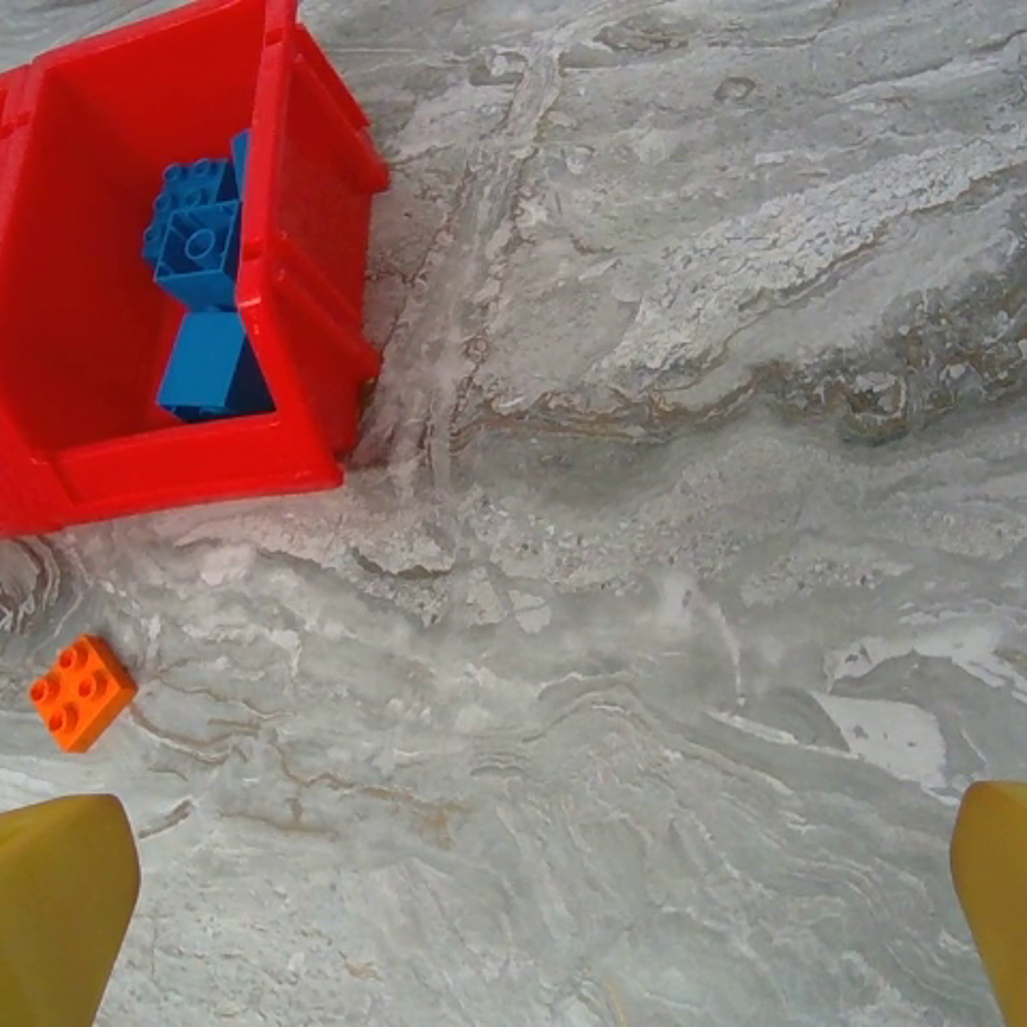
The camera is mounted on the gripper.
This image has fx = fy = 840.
sensor-to-tray distance (cm)	29
lens-to-small square orange brick distance (cm)	30
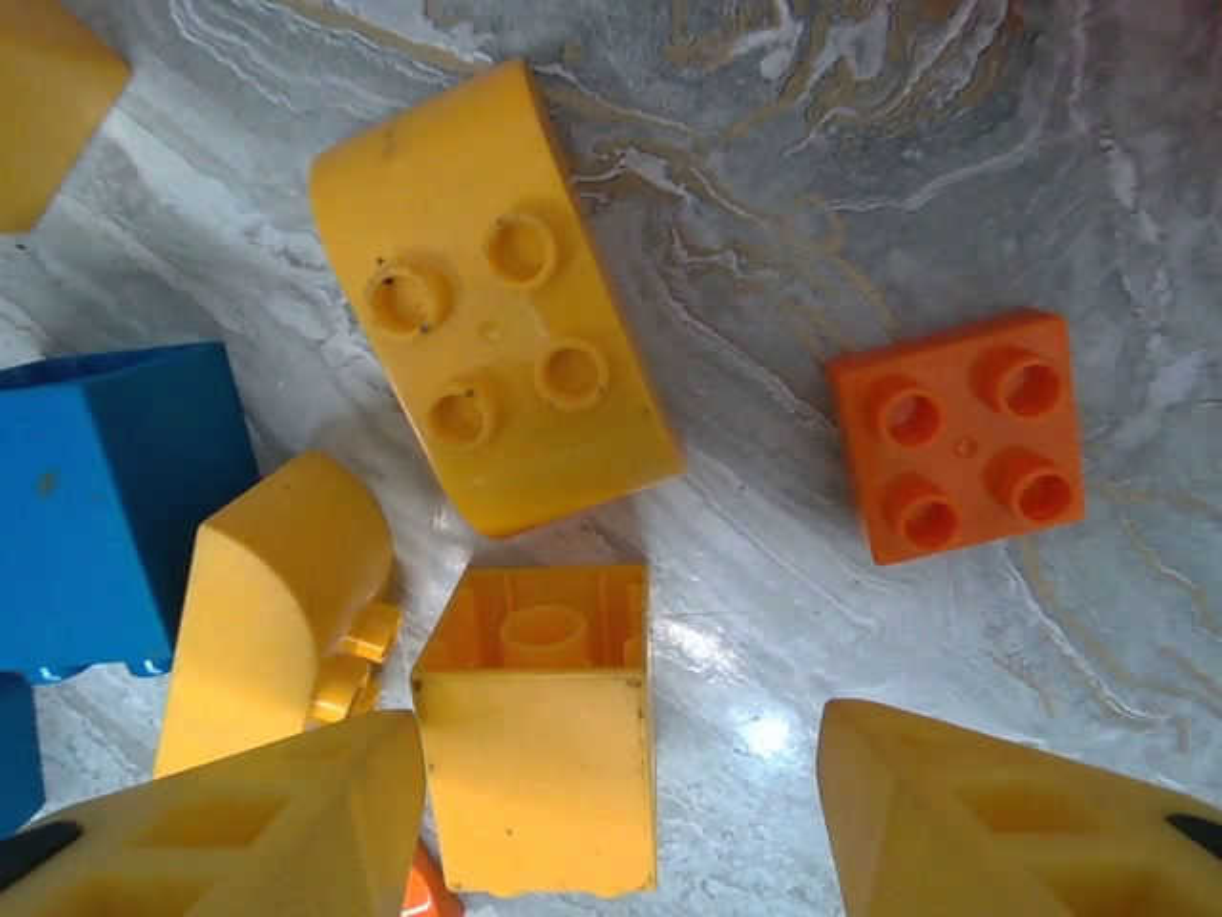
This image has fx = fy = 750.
sensor-to-orange square distance (cm)	11
lens-to-blue brick seen at x=96, y=505 distance (cm)	9
